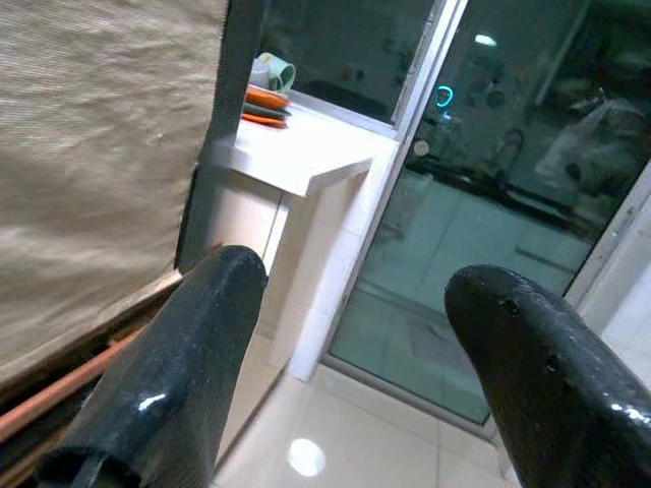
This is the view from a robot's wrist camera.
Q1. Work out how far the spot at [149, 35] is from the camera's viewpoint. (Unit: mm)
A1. 287mm

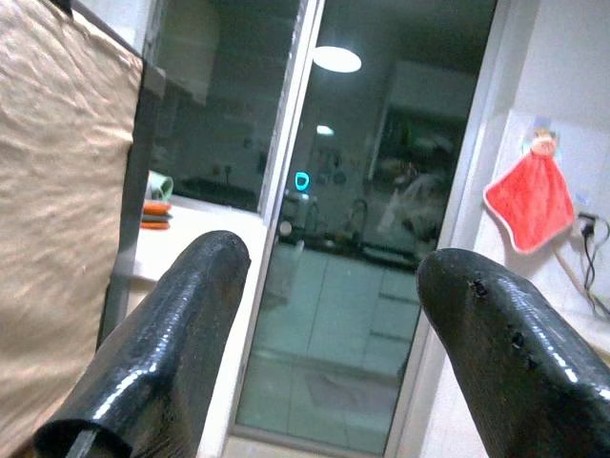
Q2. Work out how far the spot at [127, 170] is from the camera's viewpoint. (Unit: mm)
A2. 480mm

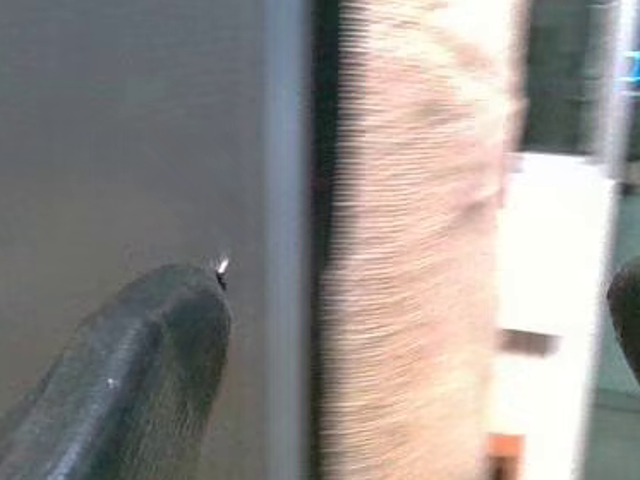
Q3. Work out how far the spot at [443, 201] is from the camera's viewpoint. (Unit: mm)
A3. 226mm

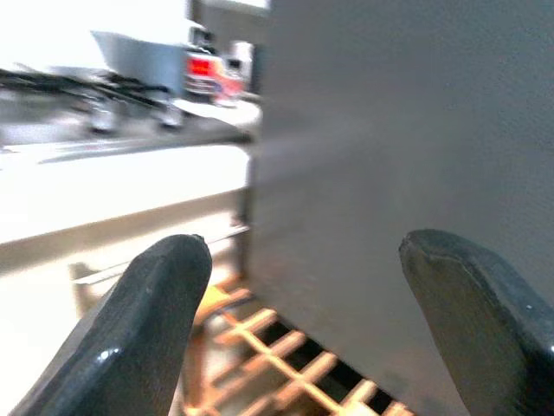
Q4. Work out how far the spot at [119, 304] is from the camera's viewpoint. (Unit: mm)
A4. 63mm

